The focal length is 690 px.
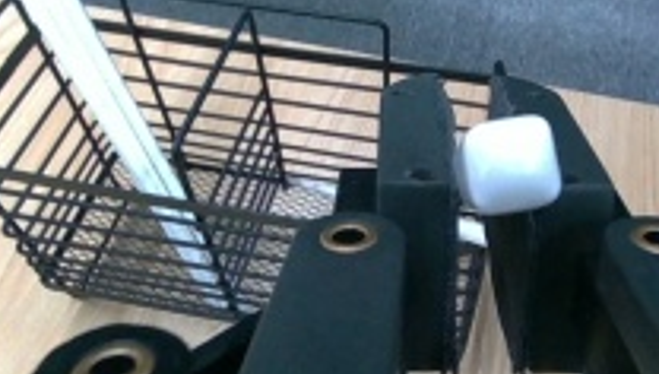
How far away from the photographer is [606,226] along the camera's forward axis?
3.03 inches

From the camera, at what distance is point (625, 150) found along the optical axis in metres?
0.393

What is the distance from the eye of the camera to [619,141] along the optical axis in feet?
1.304

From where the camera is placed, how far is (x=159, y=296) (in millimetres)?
339

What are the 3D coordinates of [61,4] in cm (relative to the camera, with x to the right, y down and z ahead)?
(-10.7, -7.4, 28.8)

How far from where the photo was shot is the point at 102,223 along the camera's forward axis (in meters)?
0.396

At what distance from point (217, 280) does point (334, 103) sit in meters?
0.160

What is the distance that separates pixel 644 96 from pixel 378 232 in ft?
4.146

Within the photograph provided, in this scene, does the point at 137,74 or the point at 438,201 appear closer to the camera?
the point at 438,201

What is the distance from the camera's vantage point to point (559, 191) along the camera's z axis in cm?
8.1

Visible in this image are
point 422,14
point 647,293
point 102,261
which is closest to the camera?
point 647,293

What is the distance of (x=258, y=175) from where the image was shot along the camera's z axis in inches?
15.53

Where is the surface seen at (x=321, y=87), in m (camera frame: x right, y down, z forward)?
(-0.004, -0.065, 0.443)

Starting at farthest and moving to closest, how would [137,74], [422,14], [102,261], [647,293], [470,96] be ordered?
[422,14], [137,74], [470,96], [102,261], [647,293]

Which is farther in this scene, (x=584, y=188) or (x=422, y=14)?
(x=422, y=14)

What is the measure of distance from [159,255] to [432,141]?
31.2 cm

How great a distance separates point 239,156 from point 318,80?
64 mm

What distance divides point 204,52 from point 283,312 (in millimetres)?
434

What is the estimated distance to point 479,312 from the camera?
346 millimetres

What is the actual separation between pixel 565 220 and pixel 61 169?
360 mm

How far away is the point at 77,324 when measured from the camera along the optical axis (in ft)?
1.204

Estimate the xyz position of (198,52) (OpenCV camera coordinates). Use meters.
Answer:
(-0.088, -0.093, 0.480)
